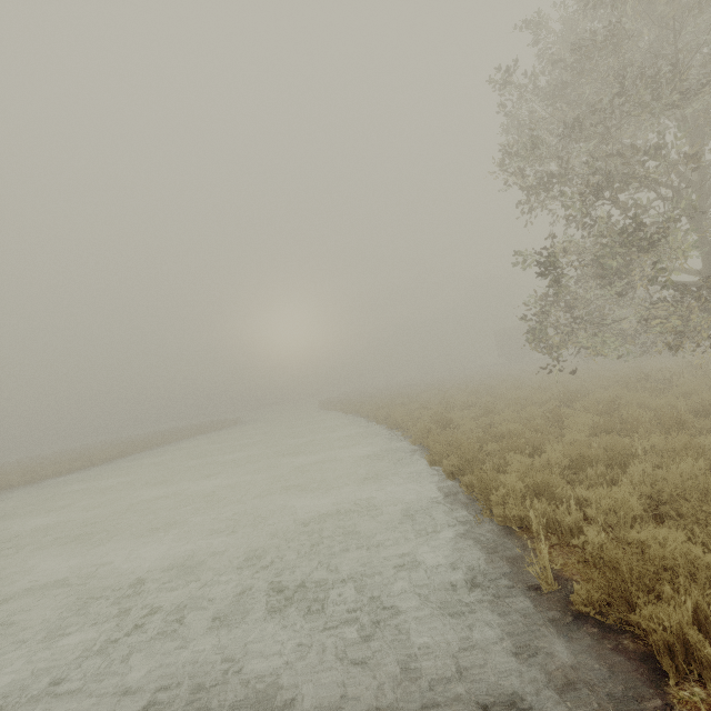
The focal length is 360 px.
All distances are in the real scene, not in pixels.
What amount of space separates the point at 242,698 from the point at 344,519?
13.1 ft

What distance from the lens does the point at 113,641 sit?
14.5ft

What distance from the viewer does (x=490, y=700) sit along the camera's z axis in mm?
2717

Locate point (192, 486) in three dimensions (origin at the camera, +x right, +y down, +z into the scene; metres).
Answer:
(-5.92, 4.74, 12.92)

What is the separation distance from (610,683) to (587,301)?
39.5 feet

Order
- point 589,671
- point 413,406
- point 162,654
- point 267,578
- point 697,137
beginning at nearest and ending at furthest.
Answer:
point 589,671 → point 162,654 → point 267,578 → point 697,137 → point 413,406

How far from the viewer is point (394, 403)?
21828 mm

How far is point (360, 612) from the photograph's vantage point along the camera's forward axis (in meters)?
4.07

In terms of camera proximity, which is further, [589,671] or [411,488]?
[411,488]

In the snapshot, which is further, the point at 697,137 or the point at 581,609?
the point at 697,137

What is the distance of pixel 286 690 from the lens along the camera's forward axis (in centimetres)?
319

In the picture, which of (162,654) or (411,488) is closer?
(162,654)

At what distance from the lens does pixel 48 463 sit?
79.2ft

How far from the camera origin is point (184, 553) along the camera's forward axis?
6.84 m

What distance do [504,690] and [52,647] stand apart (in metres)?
5.44

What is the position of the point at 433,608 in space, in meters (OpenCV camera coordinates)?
(0.86, 2.79, 3.92)

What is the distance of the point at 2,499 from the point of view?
1648cm

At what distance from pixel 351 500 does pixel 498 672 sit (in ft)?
17.9

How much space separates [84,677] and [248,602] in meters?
1.75

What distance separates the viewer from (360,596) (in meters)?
4.40

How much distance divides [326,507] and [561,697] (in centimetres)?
593

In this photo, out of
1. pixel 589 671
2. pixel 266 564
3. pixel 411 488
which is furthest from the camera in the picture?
pixel 411 488
